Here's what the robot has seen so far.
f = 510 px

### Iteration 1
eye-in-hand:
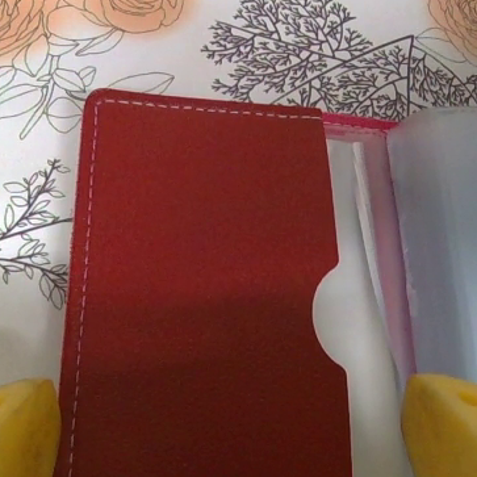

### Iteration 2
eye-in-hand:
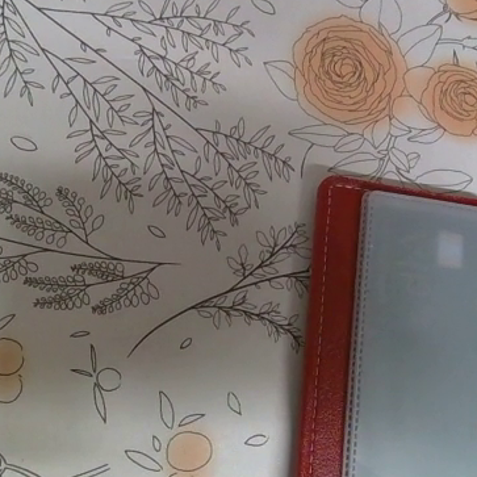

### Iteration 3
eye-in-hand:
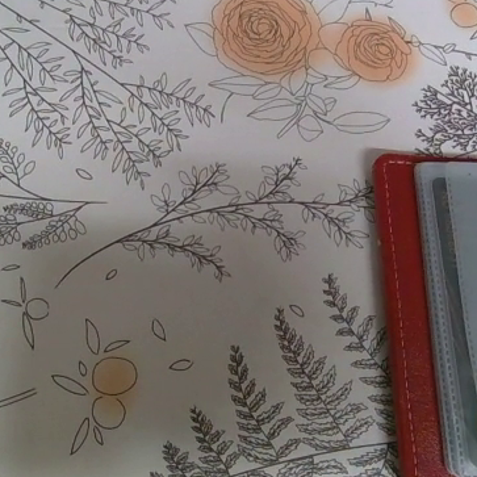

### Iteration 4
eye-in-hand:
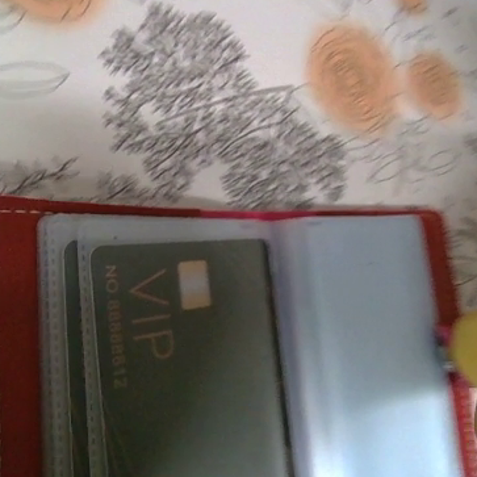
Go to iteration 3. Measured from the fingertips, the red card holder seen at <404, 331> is 8.1cm away.
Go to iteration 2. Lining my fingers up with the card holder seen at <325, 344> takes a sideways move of 2.8cm right.
